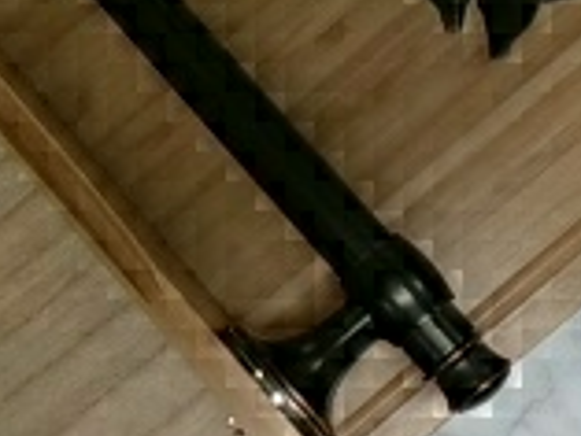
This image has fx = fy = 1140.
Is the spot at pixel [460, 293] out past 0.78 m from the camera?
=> No.
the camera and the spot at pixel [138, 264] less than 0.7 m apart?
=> Yes.
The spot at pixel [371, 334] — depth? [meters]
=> 0.360 m.
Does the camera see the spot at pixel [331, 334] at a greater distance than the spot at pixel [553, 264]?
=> No.
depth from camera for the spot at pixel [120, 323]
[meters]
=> 0.428 m.
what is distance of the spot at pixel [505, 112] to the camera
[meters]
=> 0.437 m.
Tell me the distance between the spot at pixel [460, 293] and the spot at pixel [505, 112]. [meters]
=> 0.071 m.
